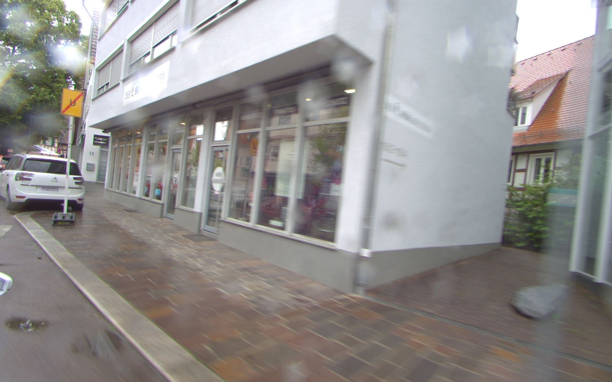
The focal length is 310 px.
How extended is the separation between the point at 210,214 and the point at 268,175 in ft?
7.89

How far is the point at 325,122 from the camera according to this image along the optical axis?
18.0ft

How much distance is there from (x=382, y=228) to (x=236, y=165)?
3.95m

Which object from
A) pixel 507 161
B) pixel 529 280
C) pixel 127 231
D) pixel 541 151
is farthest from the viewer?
pixel 541 151

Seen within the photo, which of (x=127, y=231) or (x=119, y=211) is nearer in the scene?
(x=127, y=231)

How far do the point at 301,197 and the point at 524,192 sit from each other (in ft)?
34.7

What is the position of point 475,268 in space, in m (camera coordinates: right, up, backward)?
(4.01, -1.58, -7.51)

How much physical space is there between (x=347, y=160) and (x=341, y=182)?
2.14 feet

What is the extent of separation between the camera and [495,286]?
604 cm

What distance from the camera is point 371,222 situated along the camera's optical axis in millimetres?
4767

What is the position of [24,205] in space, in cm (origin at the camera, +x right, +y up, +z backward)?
(-773, -16, -858)

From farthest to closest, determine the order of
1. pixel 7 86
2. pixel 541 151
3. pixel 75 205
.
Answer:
1. pixel 7 86
2. pixel 541 151
3. pixel 75 205

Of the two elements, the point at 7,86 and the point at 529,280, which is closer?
the point at 529,280

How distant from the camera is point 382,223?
525 centimetres

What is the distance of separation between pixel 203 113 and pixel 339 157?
205 inches

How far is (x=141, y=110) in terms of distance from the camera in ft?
32.5

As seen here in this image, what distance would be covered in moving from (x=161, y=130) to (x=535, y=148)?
15.2m

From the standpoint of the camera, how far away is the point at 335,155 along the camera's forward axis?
18.3 ft

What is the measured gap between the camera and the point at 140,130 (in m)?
13.5

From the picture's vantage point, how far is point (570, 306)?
205 inches

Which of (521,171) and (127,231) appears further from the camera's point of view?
(521,171)

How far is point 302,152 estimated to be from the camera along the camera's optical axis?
586 cm

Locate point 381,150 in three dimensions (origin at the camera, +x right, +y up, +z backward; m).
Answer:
(1.14, 0.74, -4.87)
